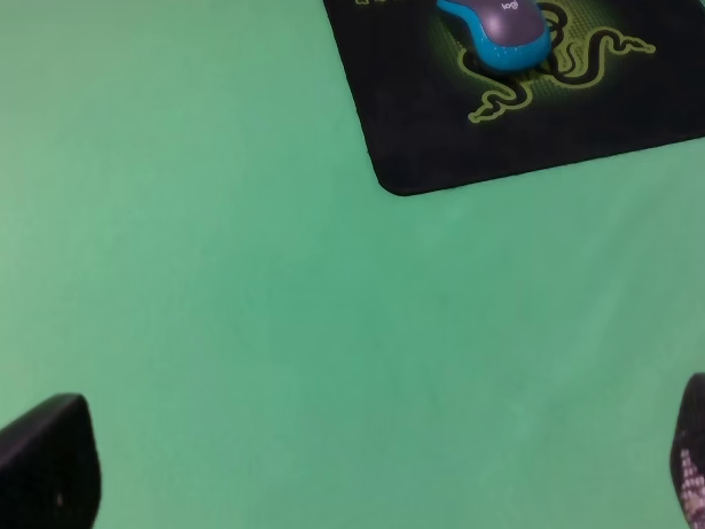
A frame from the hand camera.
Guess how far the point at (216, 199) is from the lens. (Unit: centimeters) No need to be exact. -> ~45 centimeters
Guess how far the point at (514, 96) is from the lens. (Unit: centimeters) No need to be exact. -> ~49 centimeters
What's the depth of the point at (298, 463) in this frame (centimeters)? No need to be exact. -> ~35 centimeters
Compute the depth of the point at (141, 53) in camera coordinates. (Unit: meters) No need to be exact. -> ~0.52 meters
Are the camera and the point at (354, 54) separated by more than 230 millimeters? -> yes
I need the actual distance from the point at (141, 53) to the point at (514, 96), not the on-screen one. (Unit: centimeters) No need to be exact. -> ~28 centimeters
